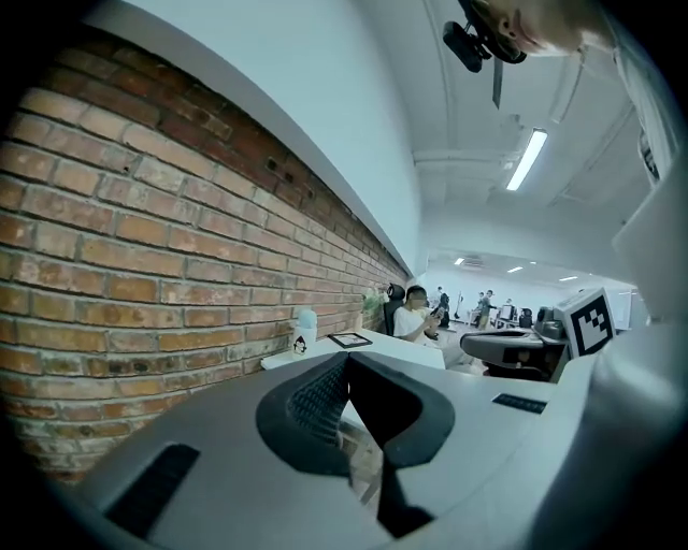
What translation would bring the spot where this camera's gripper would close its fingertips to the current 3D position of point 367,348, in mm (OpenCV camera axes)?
(106, 319, 653)

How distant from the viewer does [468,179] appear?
201.8 cm

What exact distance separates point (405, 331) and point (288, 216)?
4.724ft

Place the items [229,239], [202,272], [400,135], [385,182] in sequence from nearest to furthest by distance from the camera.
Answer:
1. [202,272]
2. [229,239]
3. [385,182]
4. [400,135]

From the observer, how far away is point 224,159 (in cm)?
29.6

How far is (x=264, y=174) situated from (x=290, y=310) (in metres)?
0.469

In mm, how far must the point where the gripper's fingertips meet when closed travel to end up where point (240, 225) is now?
432

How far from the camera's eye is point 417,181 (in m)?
2.182

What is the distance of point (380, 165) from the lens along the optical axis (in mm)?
790

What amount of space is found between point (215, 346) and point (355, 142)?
83.7 cm

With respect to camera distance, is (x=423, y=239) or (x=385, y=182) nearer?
(x=385, y=182)

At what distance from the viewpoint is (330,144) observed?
426 millimetres

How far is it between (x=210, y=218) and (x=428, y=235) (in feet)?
11.815

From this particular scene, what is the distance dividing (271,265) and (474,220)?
3.694m

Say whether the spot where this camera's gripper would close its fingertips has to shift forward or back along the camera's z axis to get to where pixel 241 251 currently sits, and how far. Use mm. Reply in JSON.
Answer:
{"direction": "forward", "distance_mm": 284}

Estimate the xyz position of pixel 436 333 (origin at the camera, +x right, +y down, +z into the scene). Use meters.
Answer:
(0.977, 0.630, 1.524)

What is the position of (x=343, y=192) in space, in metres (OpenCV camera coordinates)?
(-0.003, -0.338, 0.632)

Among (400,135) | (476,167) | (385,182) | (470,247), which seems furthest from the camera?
(470,247)

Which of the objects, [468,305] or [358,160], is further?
[468,305]

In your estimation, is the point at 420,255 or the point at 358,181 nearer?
the point at 358,181

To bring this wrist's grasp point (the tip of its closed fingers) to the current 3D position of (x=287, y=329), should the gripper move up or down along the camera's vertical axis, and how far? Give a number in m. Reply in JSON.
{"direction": "down", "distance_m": 0.156}

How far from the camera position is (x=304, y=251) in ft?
2.003

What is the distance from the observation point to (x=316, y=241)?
662 millimetres

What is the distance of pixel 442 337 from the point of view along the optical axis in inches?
59.09

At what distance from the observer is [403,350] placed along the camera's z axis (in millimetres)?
801

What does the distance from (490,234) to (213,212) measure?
3.868 meters

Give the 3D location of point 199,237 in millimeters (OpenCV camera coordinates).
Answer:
(-330, -83, 294)
